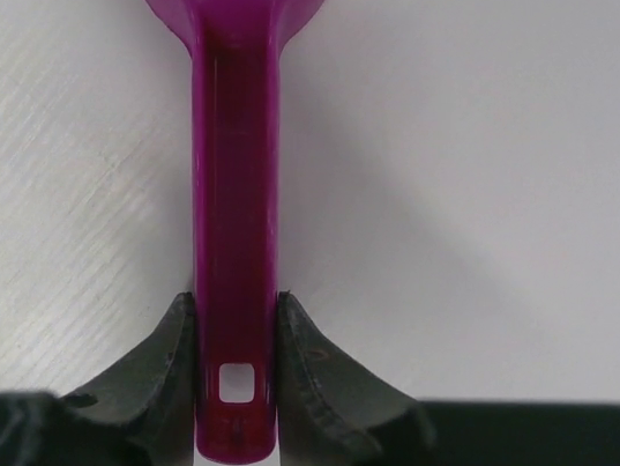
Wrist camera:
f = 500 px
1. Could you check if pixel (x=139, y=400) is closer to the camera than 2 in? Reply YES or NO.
NO
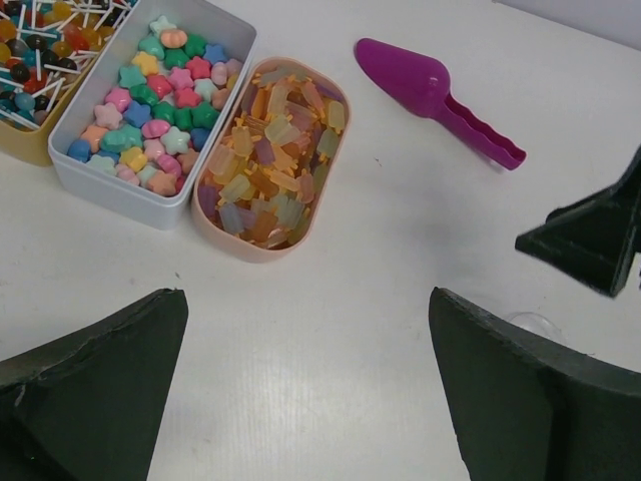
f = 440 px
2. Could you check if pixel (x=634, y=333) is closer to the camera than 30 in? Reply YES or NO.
YES
